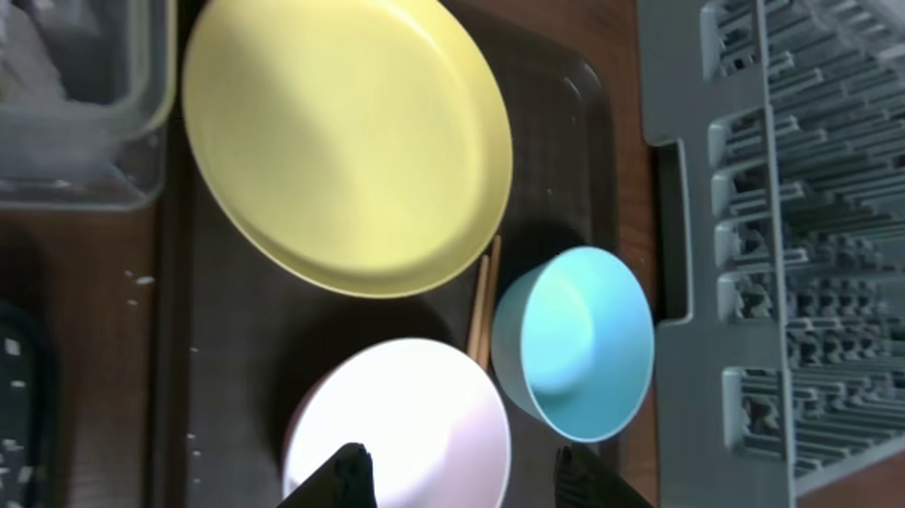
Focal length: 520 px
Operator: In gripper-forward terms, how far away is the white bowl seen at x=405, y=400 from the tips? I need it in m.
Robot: Roughly 0.163 meters
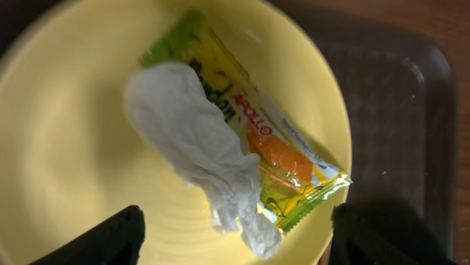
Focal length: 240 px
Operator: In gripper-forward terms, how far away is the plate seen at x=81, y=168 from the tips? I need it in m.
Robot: Roughly 0.031 meters
